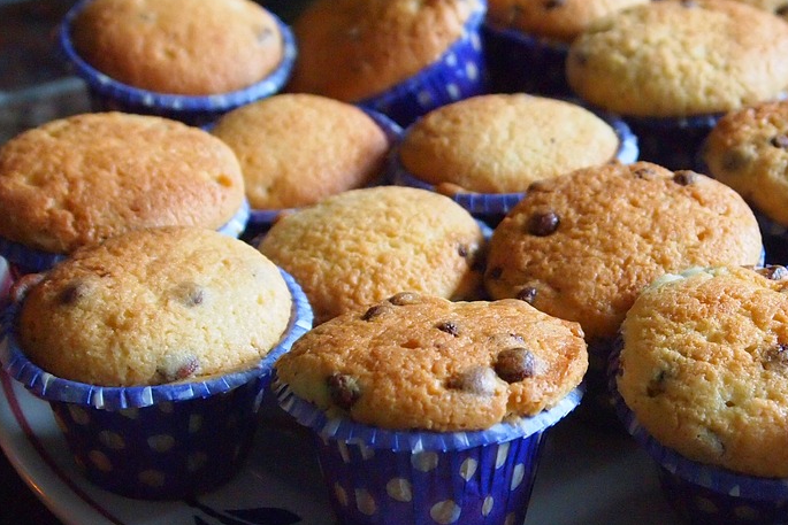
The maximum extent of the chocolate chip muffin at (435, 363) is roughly 2.6 inches.
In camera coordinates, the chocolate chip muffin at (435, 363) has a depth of 17.5 inches.
